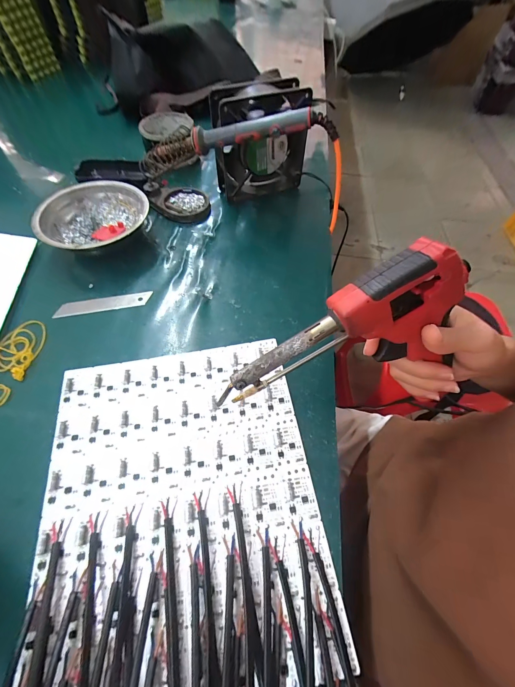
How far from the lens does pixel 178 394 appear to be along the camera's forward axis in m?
0.26

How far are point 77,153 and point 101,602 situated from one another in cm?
104.1

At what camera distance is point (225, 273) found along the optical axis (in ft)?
1.11

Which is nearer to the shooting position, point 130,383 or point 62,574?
point 62,574

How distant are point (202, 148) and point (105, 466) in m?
0.36

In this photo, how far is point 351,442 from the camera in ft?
1.40

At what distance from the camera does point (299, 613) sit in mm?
185

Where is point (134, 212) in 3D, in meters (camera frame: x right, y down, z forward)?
(-0.165, -0.176, 0.378)

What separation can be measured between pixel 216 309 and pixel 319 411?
0.15 metres

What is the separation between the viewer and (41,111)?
738 mm

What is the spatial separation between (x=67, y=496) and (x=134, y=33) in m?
0.82

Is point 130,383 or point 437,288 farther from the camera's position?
point 130,383

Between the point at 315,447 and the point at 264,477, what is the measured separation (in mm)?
50

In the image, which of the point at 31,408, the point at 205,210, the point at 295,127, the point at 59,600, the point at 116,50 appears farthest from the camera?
the point at 116,50

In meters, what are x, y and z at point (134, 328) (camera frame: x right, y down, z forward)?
(-0.131, -0.016, 0.299)

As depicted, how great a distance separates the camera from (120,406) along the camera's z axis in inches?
9.91

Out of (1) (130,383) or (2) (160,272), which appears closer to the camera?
(1) (130,383)

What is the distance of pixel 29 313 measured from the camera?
29.9 centimetres

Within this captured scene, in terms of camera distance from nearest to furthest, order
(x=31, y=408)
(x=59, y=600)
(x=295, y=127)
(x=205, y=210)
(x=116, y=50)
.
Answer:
(x=59, y=600), (x=31, y=408), (x=295, y=127), (x=205, y=210), (x=116, y=50)

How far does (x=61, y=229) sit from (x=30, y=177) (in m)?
0.81

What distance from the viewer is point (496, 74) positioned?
4.280 ft

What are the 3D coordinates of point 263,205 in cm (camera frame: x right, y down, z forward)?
(0.9, -20.6, 42.1)

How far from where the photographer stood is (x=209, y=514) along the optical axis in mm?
212
